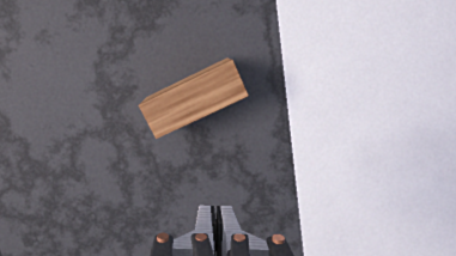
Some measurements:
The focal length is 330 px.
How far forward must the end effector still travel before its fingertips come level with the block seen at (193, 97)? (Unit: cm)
14.2
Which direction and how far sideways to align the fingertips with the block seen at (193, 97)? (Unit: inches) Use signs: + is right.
-0.5
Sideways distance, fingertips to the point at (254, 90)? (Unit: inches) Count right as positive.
+2.0
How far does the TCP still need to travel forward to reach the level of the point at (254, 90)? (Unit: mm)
191
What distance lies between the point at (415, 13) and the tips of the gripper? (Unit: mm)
302
